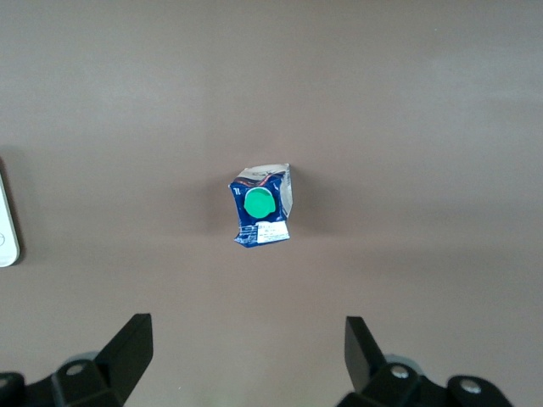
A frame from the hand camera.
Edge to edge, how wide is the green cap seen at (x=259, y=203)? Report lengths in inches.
1.3 in.
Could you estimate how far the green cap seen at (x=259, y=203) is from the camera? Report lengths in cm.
36.1 cm.
